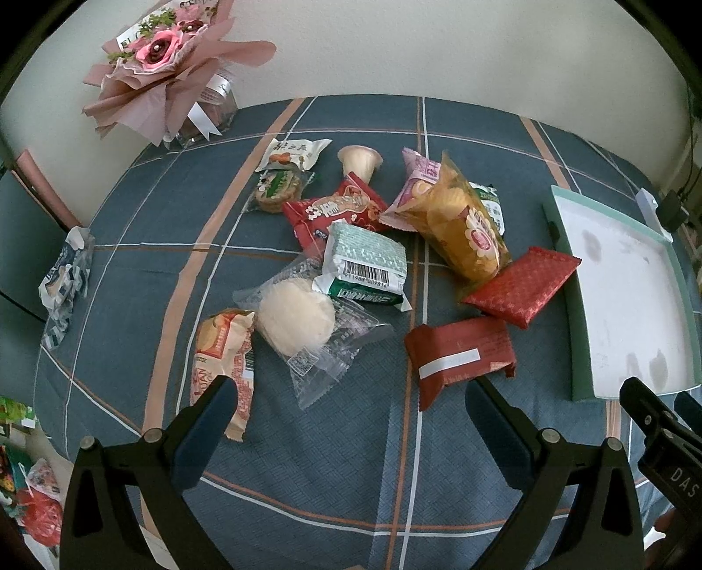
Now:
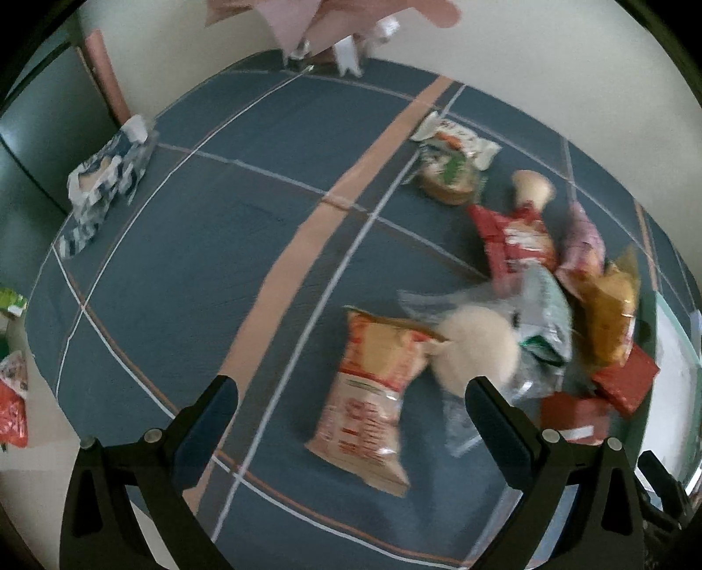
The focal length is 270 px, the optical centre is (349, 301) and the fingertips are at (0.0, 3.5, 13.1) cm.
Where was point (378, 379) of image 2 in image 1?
[203, 351]
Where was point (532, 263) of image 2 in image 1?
[331, 224]
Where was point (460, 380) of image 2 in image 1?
[279, 340]
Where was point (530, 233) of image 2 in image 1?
[335, 201]
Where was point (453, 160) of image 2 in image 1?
[279, 174]
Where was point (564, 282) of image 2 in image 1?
[393, 224]
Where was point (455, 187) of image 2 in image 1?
[276, 196]
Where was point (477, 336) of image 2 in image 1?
[269, 299]
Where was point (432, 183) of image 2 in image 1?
[261, 202]
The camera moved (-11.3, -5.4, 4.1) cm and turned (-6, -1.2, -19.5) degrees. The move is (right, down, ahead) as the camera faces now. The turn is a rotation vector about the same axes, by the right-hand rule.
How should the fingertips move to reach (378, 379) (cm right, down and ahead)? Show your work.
Match in image 1: (203, 351)
Lens distortion: too large to triangulate
Depth by eye ≈ 12.4 cm
Right of the camera = (x − centre x) × depth / focal length = (378 − 349) × 12.4 / 270 = 1.3 cm
Down from the camera = (y − centre y) × depth / focal length = (379 − 301) × 12.4 / 270 = 3.6 cm
Offset = (right, down, depth) − fingertips = (1.3, 3.6, 12.4) − (0.0, 3.5, 13.1) = (1.3, 0.1, -0.7) cm
Between the fingers? yes
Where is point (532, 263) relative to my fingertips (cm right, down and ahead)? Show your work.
Match in image 1: (331, 224)
Lens distortion: too large to triangulate
Depth by eye ≈ 15.5 cm
Right of the camera ≈ 12.7 cm
Down from the camera ≈ -2.6 cm
Offset = (right, down, depth) − fingertips = (12.7, -2.6, 15.5) − (0.0, 3.5, 13.1) = (12.7, -6.1, 2.4) cm
Between the fingers? no
